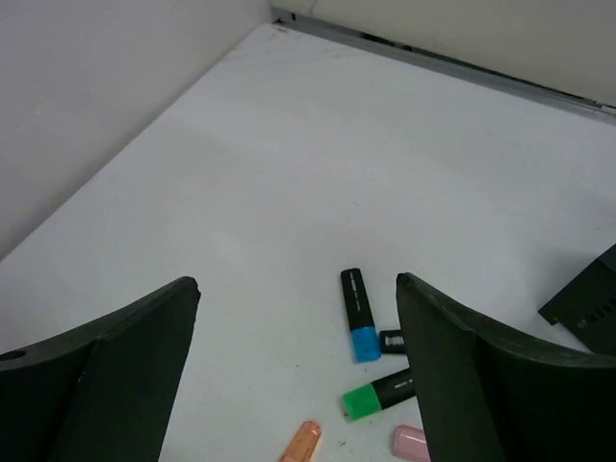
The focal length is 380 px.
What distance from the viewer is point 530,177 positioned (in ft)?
1.551

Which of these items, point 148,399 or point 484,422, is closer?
point 484,422

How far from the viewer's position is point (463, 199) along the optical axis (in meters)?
0.473

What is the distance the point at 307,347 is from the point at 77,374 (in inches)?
14.09

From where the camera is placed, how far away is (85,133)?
58.7cm

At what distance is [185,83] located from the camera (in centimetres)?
68.1

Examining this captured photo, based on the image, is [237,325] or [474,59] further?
[474,59]

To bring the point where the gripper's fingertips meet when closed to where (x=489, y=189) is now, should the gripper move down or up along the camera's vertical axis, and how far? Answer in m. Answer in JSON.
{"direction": "up", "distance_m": 0.075}

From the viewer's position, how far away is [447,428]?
9.4 centimetres

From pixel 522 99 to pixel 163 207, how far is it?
0.537 meters

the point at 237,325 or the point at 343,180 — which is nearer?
the point at 237,325

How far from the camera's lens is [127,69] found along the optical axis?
1.943ft

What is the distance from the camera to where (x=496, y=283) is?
41.4 cm

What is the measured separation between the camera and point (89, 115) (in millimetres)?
579

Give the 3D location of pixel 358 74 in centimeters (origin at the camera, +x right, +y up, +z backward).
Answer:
(8.0, 26.1, -62.1)

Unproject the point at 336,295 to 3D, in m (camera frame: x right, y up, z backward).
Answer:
(0.030, -0.070, -0.439)

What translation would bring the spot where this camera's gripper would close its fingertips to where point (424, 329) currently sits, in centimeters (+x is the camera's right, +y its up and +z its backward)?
(3.9, -0.9, 3.9)

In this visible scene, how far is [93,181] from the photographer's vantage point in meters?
0.595

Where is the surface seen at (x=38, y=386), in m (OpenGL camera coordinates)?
(-0.044, -0.025, -0.061)

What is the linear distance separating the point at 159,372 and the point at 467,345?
8.4 centimetres

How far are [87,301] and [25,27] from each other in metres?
0.354

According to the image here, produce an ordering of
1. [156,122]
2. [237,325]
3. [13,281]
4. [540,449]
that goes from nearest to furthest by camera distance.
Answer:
[540,449] → [237,325] → [13,281] → [156,122]

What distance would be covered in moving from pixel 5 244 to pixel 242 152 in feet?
1.254

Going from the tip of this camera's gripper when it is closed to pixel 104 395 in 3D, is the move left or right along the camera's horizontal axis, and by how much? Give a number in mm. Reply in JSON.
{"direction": "left", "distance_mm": 39}

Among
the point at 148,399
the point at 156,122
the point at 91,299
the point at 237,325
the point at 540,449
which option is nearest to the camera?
the point at 540,449

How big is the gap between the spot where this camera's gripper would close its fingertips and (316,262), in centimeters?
31.5

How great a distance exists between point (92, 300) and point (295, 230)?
10.94 inches
